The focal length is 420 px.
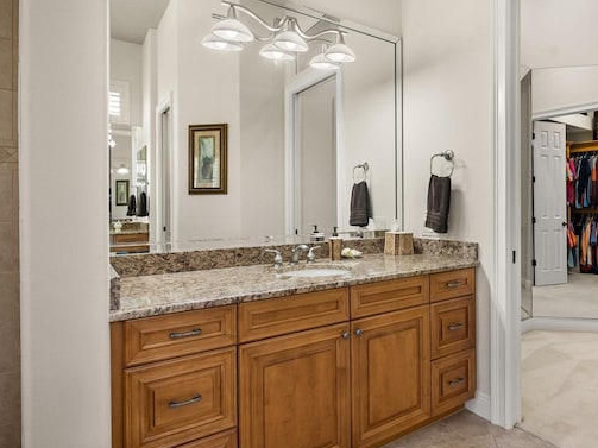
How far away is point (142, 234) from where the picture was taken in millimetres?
1995

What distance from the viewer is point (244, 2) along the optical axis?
2179 mm

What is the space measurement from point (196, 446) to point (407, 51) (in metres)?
2.48

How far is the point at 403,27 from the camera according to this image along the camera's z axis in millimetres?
2702

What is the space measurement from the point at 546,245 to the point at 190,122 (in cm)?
404

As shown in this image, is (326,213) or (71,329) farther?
(326,213)

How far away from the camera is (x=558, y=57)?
3.83m

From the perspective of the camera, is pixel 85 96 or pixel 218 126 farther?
pixel 218 126

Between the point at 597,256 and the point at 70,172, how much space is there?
6.24m

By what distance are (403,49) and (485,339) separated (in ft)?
6.19

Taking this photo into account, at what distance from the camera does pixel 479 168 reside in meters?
2.22

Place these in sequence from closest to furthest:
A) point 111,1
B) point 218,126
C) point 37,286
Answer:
point 37,286
point 111,1
point 218,126

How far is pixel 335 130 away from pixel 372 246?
0.79m

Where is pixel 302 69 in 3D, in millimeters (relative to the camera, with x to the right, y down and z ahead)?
(24, -905, 2414)

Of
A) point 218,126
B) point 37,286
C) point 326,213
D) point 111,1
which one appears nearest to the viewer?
point 37,286

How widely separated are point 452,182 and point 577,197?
4163 millimetres

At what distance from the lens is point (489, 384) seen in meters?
2.23

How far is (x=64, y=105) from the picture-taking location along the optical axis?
4.07 feet

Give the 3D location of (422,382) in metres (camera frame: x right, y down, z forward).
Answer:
(0.62, 0.79, 2.05)

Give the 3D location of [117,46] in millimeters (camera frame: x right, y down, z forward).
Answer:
(-830, -813, 1945)

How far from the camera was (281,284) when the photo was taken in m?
1.66

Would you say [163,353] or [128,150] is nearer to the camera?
[163,353]

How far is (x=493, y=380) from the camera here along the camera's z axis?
219cm
